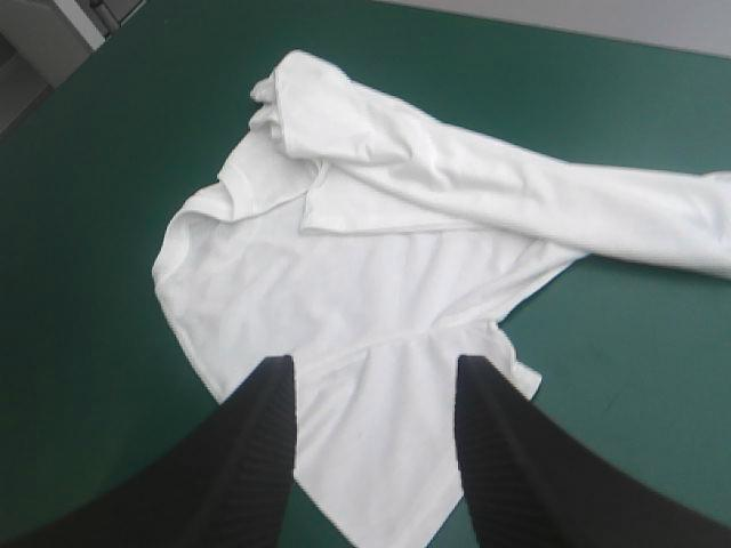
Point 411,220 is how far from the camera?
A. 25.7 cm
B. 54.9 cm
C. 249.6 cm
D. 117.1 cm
B
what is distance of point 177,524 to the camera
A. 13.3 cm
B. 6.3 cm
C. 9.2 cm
B
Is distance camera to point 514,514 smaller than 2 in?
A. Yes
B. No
B
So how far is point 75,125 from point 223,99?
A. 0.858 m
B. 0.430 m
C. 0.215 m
C
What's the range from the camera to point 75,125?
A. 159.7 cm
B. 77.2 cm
B
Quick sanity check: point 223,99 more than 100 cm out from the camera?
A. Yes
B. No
B
